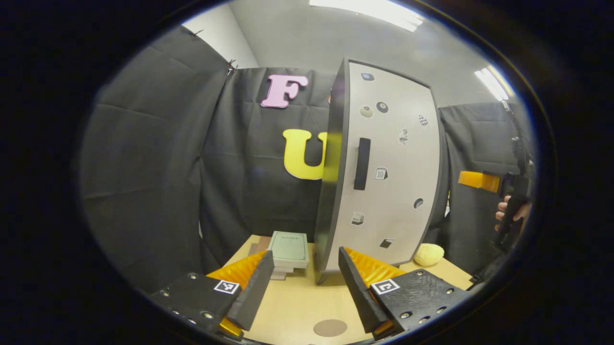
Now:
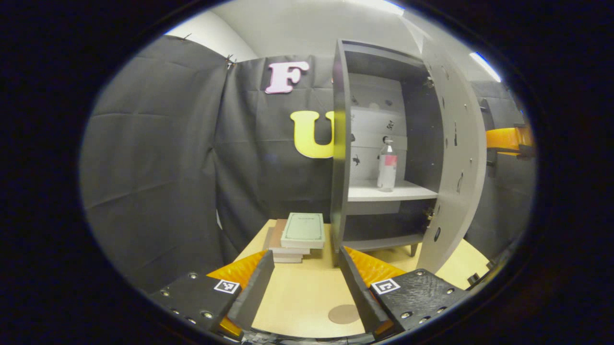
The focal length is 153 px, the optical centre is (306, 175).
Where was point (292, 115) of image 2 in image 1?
[285, 132]
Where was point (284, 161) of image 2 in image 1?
[271, 179]
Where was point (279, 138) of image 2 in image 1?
[269, 154]
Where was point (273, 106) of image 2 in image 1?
[267, 120]
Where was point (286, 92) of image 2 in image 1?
[281, 107]
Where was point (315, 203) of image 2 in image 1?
[299, 223]
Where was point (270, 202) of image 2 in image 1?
[254, 218]
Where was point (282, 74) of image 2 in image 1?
[280, 87]
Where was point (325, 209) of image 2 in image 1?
[310, 229]
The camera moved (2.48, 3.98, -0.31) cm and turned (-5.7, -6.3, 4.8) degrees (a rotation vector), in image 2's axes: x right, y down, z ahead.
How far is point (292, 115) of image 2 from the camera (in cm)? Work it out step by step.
Same point in image 1: (285, 132)
Lens distortion: too large to triangulate
Depth ≈ 84.2 cm
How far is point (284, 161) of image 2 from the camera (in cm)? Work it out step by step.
Same point in image 1: (271, 179)
Lens distortion: small
Corrected for the turn = (271, 179) rotated by (5.7, 6.3, -4.8) degrees = (288, 166)
Shift in y = 166 - 161 = 5 px, too small to triangulate
Depth ≈ 87.2 cm
